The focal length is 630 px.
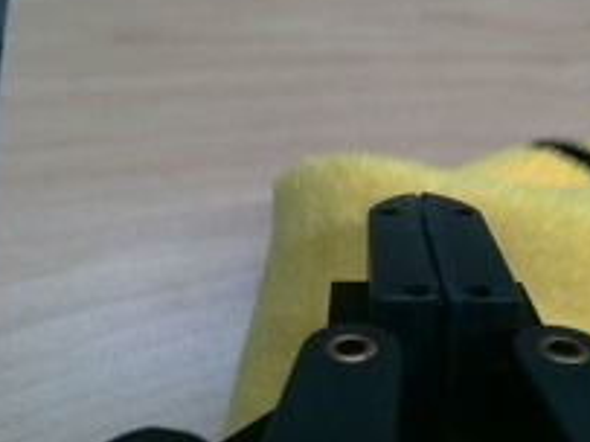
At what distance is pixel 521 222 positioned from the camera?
0.167m

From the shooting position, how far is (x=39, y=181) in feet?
0.656

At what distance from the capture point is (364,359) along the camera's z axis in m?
0.071

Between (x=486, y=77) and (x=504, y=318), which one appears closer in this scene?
(x=504, y=318)

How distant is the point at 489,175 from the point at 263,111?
7.9 centimetres

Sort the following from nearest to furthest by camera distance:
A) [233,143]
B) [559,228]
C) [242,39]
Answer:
[559,228], [233,143], [242,39]

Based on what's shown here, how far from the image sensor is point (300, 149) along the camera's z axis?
20.8cm

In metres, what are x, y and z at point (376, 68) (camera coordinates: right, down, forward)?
(0.030, -0.056, 0.228)

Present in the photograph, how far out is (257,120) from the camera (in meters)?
0.214

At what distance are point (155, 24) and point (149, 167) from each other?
65mm

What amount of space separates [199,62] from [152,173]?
0.050 m

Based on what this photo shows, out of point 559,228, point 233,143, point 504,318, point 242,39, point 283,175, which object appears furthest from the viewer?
point 242,39

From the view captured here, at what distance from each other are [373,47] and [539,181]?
81 millimetres

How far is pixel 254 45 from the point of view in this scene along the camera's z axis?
0.233 m

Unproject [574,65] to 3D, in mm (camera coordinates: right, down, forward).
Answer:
(107, -60, 232)

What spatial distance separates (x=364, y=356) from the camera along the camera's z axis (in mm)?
71

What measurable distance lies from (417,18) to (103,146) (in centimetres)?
12.7

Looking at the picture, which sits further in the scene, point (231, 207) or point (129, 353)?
point (231, 207)

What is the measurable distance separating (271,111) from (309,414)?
164mm

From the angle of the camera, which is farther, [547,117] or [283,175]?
[547,117]

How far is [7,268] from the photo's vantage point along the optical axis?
0.184 m

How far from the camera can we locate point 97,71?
0.224m

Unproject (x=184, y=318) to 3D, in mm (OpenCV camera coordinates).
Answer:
(-29, 26, 176)
